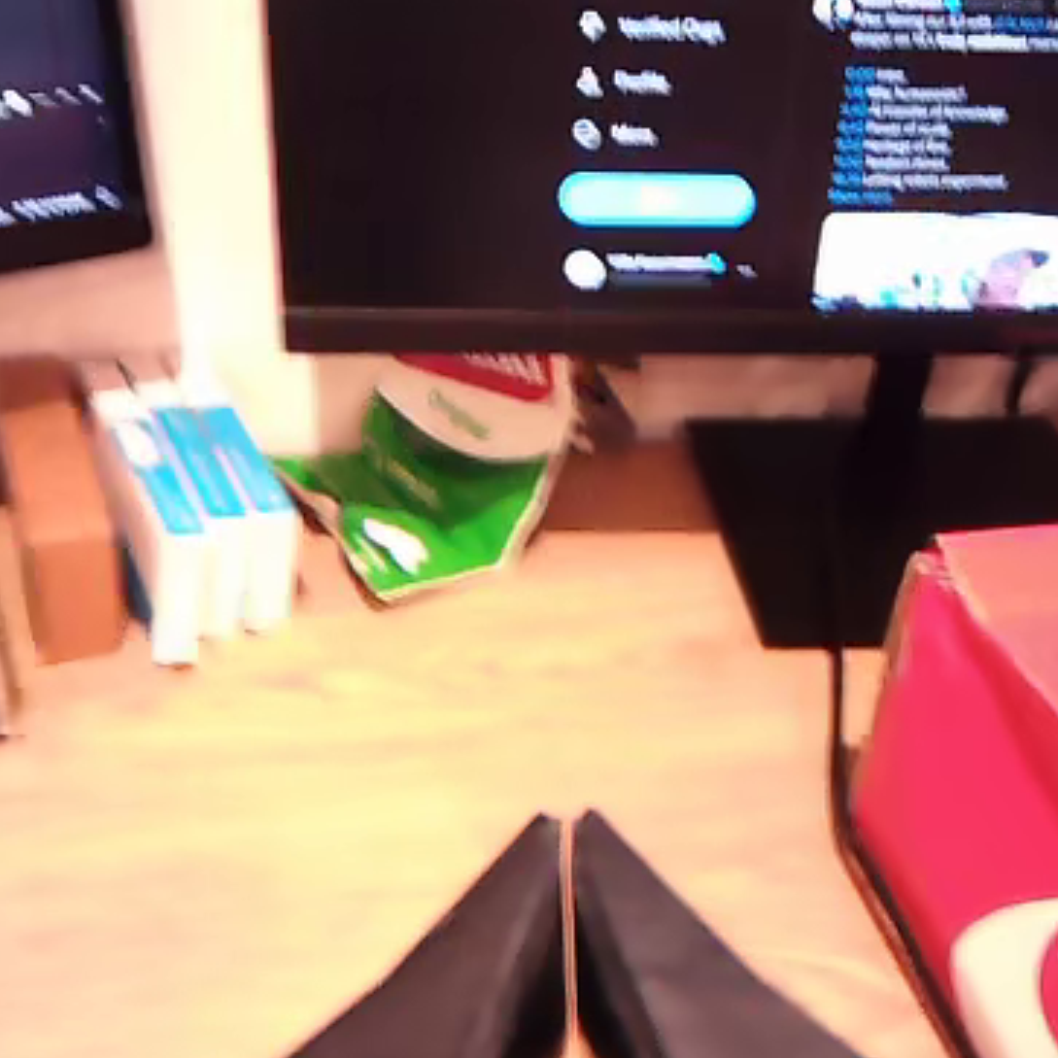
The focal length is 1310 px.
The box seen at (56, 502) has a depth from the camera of 49.6 centimeters.
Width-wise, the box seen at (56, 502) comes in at 3.2 centimeters.
